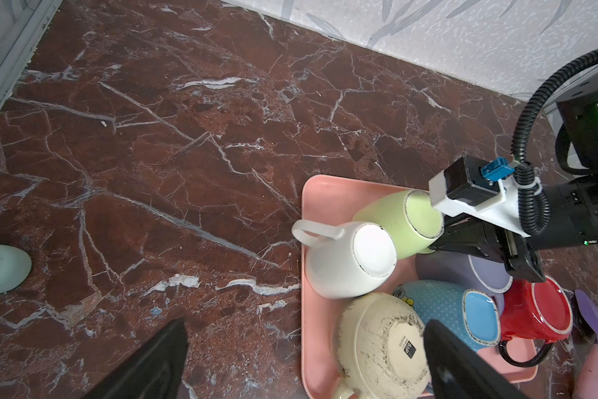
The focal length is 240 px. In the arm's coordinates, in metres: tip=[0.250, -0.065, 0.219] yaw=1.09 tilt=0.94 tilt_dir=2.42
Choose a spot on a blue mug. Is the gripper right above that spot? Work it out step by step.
Blue mug: pixel (463, 309)
Where the gripper would land: (250, 322)
Gap right in the picture ~ 0.204 m
Gap up in the picture ~ 0.012 m
Picture right, in the arm's axes = (cos(yaw), sin(yaw)) = (cos(1.09), sin(1.09)) = (0.462, 0.887)
Picture up, in the arm's axes = (-sin(yaw), cos(yaw)) = (-0.887, 0.462)
Move = gap right * picture right + gap up * picture up = 0.204 * (0.462, 0.887) + 0.012 * (-0.887, 0.462) = (0.084, 0.186) m
New position = tip + move = (0.250, -0.065) + (0.084, 0.186) = (0.334, 0.121) m
Distance to move = sqrt(0.084**2 + 0.186**2) = 0.204 m
Lined up (within 0.02 m)? 0.204 >= 0.02, so no
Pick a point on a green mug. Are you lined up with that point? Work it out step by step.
Green mug: pixel (404, 213)
Where the gripper would land: (250, 322)
Gap right in the picture ~ 0.150 m
Gap up in the picture ~ 0.104 m
Picture right, in the arm's axes = (cos(yaw), sin(yaw)) = (cos(1.09), sin(1.09)) = (0.462, 0.887)
Picture up, in the arm's axes = (-sin(yaw), cos(yaw)) = (-0.887, 0.462)
Move = gap right * picture right + gap up * picture up = 0.150 * (0.462, 0.887) + 0.104 * (-0.887, 0.462) = (-0.023, 0.181) m
New position = tip + move = (0.250, -0.065) + (-0.023, 0.181) = (0.227, 0.116) m
Distance to move = sqrt((-0.023)**2 + 0.181**2) = 0.182 m
Lined up (within 0.02 m)? 0.182 >= 0.02, so no
